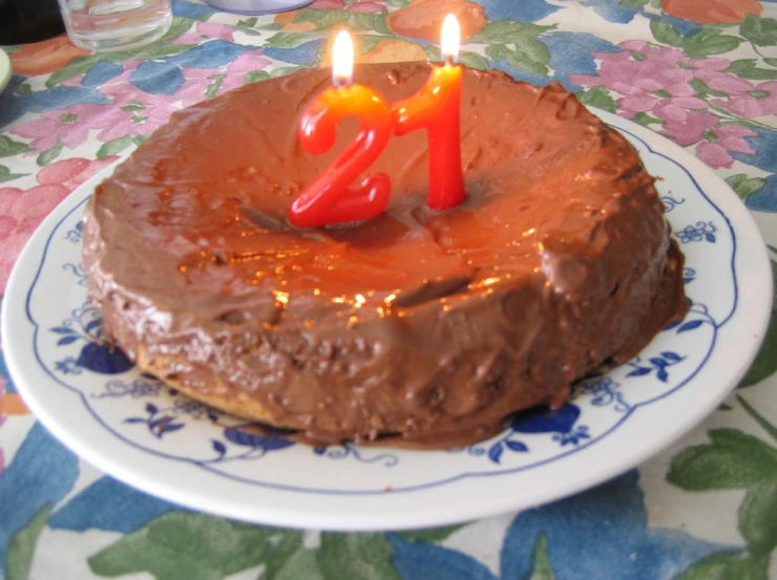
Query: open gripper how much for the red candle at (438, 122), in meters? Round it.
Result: 0.03m
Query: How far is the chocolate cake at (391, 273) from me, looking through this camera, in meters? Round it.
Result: 0.43m
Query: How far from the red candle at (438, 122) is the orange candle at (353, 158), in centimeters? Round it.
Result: 4cm
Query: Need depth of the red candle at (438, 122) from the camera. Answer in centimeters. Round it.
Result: 47cm
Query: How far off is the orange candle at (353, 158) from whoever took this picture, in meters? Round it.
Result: 0.47m
